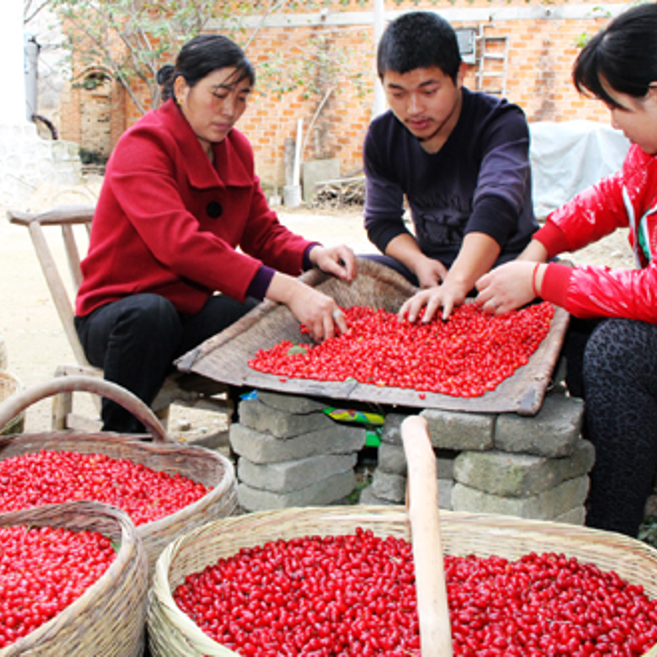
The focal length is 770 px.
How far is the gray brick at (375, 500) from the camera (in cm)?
258.2
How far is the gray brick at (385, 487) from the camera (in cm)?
251.0
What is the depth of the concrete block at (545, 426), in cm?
206.8
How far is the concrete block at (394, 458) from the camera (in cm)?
250.0
